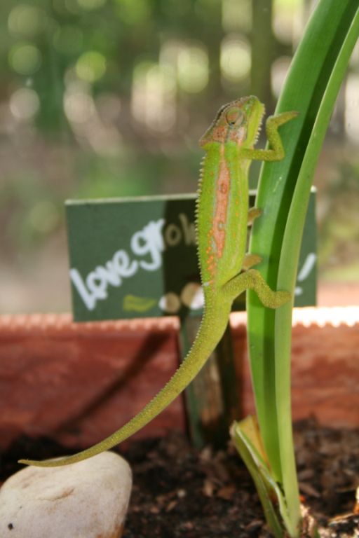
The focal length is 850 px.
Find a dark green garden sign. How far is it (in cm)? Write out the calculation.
Location: (163, 284)
Opposite edges: (87, 200), (240, 412)
Size in the image = √((240 − 87)² + (412 − 200)²) = 261 px
Real size ≈ 10.5 cm
Depth = focal length × real size / size in the image = 850 × 10.5 / 261 = 34.2 cm
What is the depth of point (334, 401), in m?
0.36
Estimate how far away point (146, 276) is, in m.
0.34
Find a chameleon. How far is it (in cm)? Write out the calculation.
Location: (215, 247)
Opposite edges: (95, 454), (263, 107)
Size in the image = √((263 − 95)² + (454 − 107)²) = 386 px
Real size ≈ 12.0 cm
Depth = focal length × real size / size in the image = 850 × 12.0 / 386 = 26.4 cm
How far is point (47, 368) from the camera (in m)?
0.37
